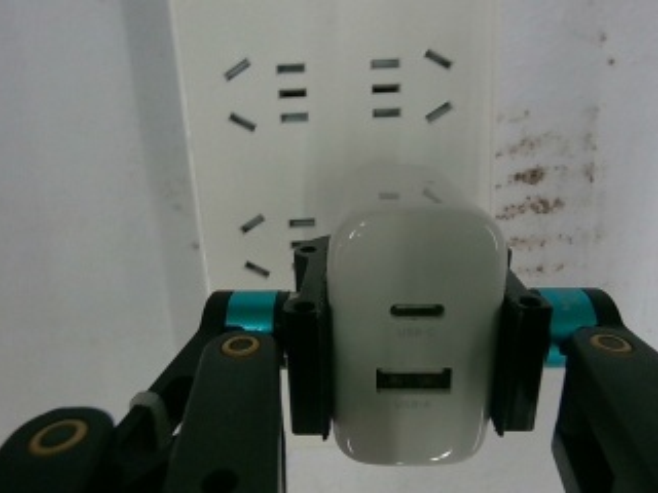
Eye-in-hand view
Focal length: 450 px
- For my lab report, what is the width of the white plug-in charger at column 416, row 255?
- Best guess: 1.1 inches.
